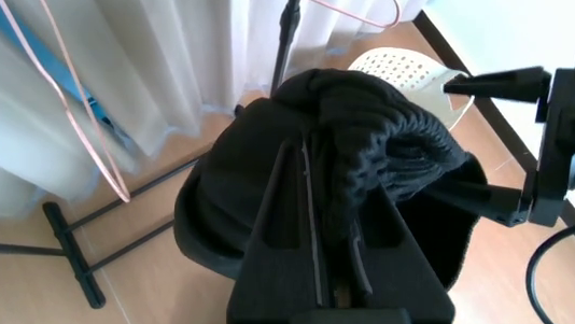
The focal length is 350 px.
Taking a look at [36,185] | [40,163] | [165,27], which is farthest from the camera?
[36,185]

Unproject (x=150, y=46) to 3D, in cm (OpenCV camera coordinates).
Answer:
(-31.7, -26.7, 81.4)

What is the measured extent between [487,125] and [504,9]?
20.12 inches

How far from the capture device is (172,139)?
1.386 m

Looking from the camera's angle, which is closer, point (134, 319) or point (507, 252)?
point (134, 319)

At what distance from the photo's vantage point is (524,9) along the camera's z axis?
122.8 centimetres

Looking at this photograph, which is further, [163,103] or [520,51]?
[520,51]

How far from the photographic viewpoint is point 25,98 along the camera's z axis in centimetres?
78.5

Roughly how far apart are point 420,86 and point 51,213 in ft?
4.630

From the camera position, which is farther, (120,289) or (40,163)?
(120,289)

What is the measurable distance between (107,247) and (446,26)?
1.631 metres

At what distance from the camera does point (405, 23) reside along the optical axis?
166.9 centimetres

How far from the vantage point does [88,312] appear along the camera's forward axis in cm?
118.2

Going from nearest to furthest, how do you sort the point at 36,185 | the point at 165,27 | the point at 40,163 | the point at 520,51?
1. the point at 165,27
2. the point at 40,163
3. the point at 36,185
4. the point at 520,51

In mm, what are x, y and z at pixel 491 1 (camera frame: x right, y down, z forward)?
(774, -610, 1313)

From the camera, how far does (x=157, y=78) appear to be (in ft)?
3.127

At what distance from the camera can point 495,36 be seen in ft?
4.487

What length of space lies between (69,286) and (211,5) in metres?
1.032

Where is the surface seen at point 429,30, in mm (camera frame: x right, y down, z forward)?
(655, -610, 1615)

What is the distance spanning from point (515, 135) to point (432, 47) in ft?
1.762

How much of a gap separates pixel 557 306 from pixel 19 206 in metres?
2.004

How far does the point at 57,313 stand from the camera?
117.0cm

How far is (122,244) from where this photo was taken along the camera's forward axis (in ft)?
4.113
